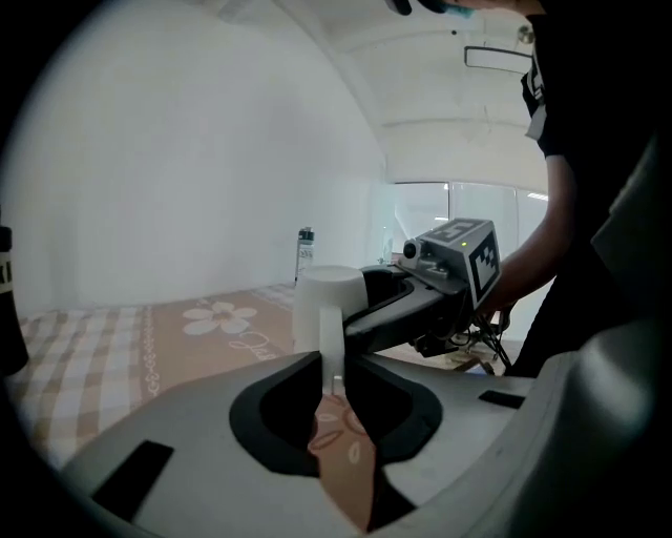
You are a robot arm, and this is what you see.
<question>Is the point at (x=268, y=345) or the cup located at (x=328, y=306) the nearer one?</question>
<answer>The cup located at (x=328, y=306)</answer>
<question>farther from camera: the point at (x=381, y=223) than the point at (x=208, y=214)? True or false?</question>
<answer>True</answer>
<question>Quick one: depth of the point at (x=224, y=144)? Use inches.</question>
<answer>14.6 inches</answer>
